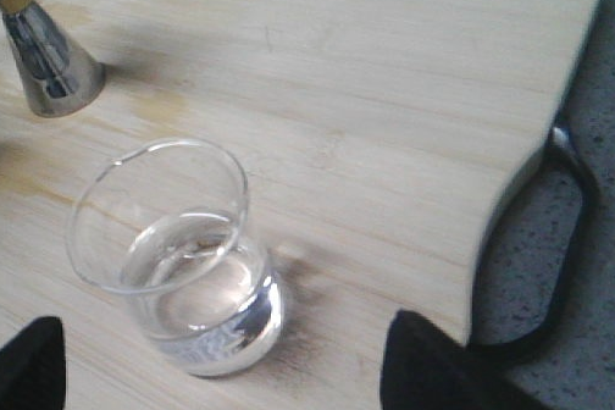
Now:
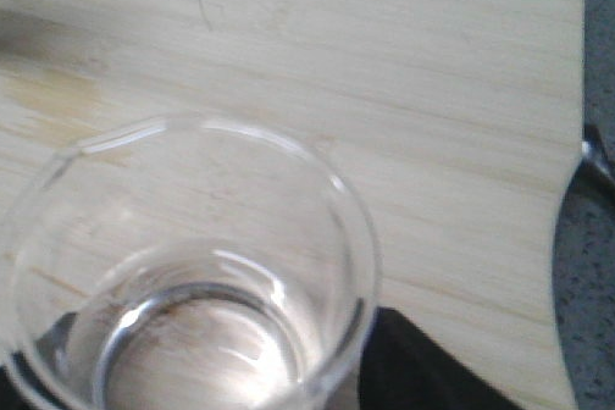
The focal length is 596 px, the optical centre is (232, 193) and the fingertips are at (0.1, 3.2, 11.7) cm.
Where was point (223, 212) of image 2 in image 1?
[255, 185]
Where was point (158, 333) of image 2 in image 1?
[194, 258]
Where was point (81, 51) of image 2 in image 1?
[178, 75]
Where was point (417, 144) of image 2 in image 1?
[407, 135]
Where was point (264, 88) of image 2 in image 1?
[301, 95]
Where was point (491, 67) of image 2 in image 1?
[489, 68]
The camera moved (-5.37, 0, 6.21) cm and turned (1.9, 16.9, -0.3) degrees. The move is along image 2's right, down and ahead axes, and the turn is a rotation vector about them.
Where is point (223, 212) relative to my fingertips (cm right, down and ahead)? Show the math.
Same point in image 1: (255, 185)
Lens distortion: small
With the camera's turn undone = (255, 185) rotated by (-1.9, -16.9, 0.3) degrees = (76, 205)
Parallax in x = 76 − 223 = -147 px
Pixels from centre = 76 − 232 = -156 px
Depth = (focal length × move right − pixels from centre × move ahead) / parallax = (596 × (-5.37) − (-156) × 6.21) / (-147) = (-3200.52 − (-968.76)) / (-147) = -2231.76 / (-147) = 15.2 cm
Right of the camera = (x − centre x) × depth / focal length = (223 − 232) × 15.2 / 596 = -0.2 cm
Down from the camera = (y − centre y) × depth / focal length = (212 − 193) × 15.2 / 596 = 0.5 cm
From the fingertips = (right, down, depth) − fingertips = (-0.2, 0.5, 15.2) − (0.1, 3.2, 11.7) = (-0.3, -2.7, 3.5) cm
Is that point where the fingertips would close? no
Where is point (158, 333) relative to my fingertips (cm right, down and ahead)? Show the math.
Same point in image 1: (194, 258)
Lens distortion: small
With the camera's turn undone = (194, 258) rotated by (-1.9, -16.9, 0.3) degrees = (8, 282)
Parallax in x = 8 − 158 = -150 px
Pixels from centre = 8 − 232 = -224 px
Depth = (focal length × move right − pixels from centre × move ahead) / parallax = (596 × (-5.37) − (-224) × 6.21) / (-150) = (-3200.52 − (-1391.04)) / (-150) = -1809.48 / (-150) = 12.1 cm
Right of the camera = (x − centre x) × depth / focal length = (158 − 232) × 12.1 / 596 = -1.5 cm
Down from the camera = (y − centre y) × depth / focal length = (333 − 193) × 12.1 / 596 = 2.8 cm
From the fingertips = (right, down, depth) − fingertips = (-1.5, 2.8, 12.1) − (0.1, 3.2, 11.7) = (-1.6, -0.4, 0.4) cm
Is that point where the fingertips would close? yes
